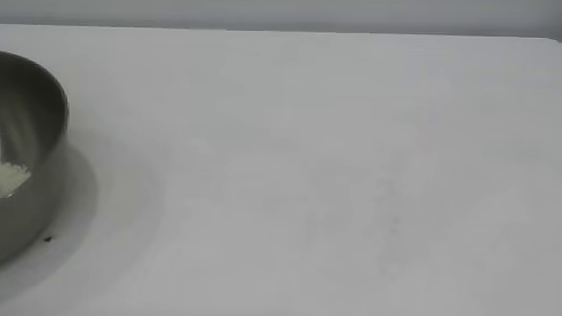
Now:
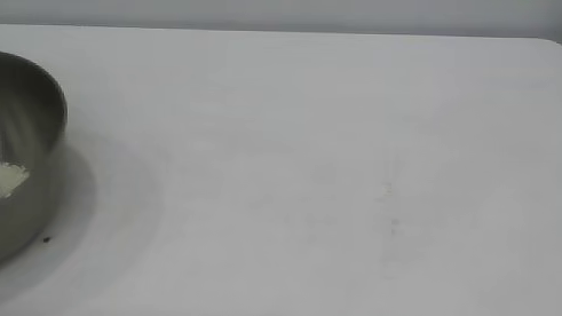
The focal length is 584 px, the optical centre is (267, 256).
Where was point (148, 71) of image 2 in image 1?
[149, 71]
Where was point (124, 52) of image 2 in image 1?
[125, 52]
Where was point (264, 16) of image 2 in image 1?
[265, 16]
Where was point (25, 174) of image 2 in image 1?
[27, 174]
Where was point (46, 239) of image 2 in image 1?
[47, 239]
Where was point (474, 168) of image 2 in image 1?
[474, 168]
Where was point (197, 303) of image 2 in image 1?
[197, 303]
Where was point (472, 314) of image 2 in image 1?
[472, 313]
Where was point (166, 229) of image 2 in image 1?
[167, 229]
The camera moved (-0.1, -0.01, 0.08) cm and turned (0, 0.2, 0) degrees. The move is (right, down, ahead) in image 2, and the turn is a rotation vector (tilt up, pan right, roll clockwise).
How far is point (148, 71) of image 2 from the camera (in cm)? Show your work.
Match in image 1: (149, 71)
Lens distortion: small
With the camera's turn undone = (149, 71) rotated by (0, -0.2, 0) degrees = (147, 71)
Parallax in x = 147 - 148 = -1 px, too small to triangulate
Depth by eye ≈ 60.0 cm
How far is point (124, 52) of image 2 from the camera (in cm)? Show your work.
Match in image 1: (125, 52)
Lens distortion: small
With the camera's turn undone = (125, 52) rotated by (0, -0.2, 0) degrees = (123, 52)
Parallax in x = 123 - 124 = -1 px, too small to triangulate
Depth by eye ≈ 62.7 cm
